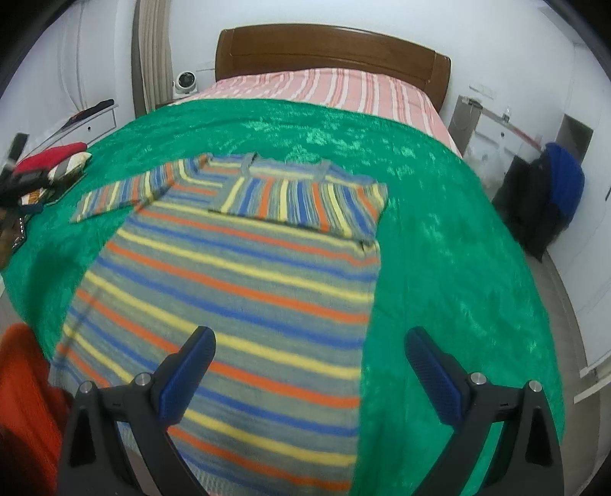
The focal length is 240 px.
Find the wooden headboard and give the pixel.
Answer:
[328,50]

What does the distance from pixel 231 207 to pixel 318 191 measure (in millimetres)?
146

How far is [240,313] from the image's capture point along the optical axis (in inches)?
8.62

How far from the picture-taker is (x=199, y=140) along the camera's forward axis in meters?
0.53

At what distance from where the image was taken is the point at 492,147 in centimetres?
108.6

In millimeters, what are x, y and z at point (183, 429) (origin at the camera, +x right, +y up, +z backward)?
(-108, -145, -145)

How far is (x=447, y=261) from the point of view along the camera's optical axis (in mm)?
315

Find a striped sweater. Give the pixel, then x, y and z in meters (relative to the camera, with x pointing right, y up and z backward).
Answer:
(237, 289), at (-0.074, -0.028, -0.237)

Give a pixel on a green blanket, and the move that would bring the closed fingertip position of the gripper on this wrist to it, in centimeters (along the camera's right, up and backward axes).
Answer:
(438,237), offset (21.8, 8.0, -22.0)

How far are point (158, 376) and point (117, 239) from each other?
306mm

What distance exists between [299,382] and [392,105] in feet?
4.83

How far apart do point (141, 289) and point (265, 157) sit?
37.6 cm

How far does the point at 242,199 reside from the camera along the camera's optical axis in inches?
13.65

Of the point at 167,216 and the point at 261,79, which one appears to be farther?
the point at 261,79

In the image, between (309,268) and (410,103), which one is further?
(410,103)

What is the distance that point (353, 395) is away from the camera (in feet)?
0.59

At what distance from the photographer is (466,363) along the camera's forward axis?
0.670 ft

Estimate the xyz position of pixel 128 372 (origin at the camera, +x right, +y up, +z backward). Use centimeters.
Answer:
(-17.8, -10.9, -16.3)

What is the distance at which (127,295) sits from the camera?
21.1 cm
